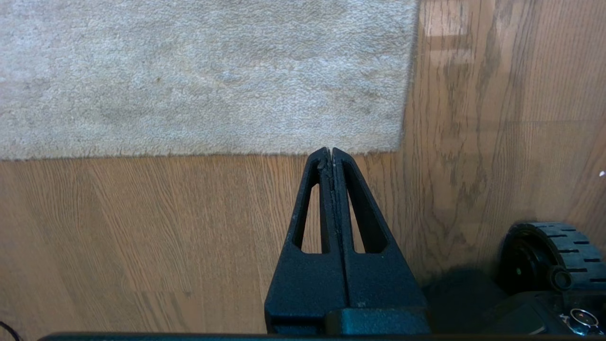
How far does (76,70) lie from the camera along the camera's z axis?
0.424 metres

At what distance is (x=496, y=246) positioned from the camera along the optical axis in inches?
20.77

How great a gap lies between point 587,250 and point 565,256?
32mm

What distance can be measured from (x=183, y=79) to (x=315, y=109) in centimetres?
18.7

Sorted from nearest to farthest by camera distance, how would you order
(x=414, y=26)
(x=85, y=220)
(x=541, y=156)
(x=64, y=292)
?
(x=414, y=26), (x=541, y=156), (x=85, y=220), (x=64, y=292)

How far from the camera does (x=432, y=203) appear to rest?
1.638 feet

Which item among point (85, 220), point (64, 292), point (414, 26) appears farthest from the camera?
point (64, 292)

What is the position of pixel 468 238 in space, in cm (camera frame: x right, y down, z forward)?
(28.4, 10.6, 52.4)

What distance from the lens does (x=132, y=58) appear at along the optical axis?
41.3 centimetres

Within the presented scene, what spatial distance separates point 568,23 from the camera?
38.3 centimetres

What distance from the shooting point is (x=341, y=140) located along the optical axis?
0.434 m

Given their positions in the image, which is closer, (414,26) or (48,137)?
(414,26)

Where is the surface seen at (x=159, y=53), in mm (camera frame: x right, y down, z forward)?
(-194, -167, 408)

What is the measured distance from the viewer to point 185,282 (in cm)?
59.2

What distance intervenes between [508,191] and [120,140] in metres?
0.612

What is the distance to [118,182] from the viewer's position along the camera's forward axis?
0.508 metres

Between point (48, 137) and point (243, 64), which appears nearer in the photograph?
point (243, 64)

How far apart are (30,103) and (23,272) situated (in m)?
0.374

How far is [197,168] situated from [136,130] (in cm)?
10.4

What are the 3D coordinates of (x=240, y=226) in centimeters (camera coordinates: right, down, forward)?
(-10.9, 8.5, 53.2)

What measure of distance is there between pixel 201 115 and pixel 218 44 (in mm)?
100

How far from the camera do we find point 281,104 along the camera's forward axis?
0.427 meters

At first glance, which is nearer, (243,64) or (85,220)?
(243,64)
